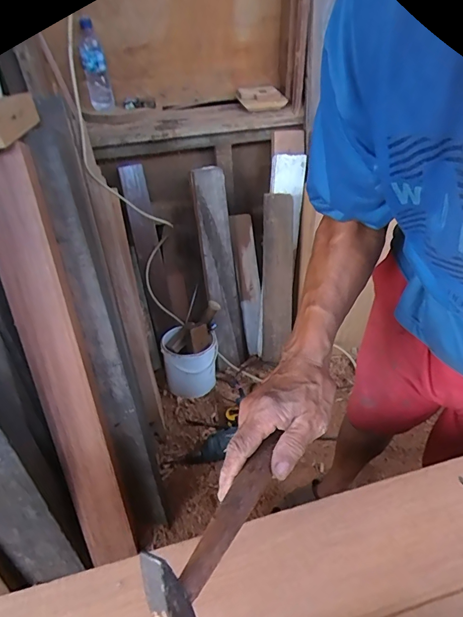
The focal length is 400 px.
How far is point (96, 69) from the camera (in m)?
1.306
